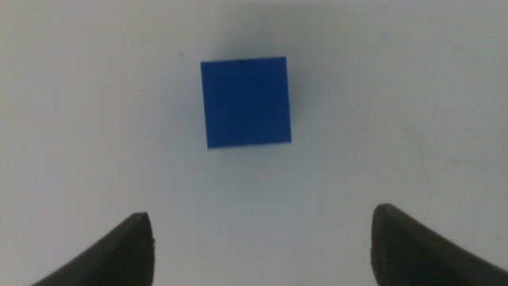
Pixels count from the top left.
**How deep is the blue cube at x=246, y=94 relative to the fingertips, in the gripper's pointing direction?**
That'd be 104mm.

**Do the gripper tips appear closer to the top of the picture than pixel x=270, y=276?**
Yes.

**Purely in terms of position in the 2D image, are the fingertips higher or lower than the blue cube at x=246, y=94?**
The fingertips are lower in the 2D image.

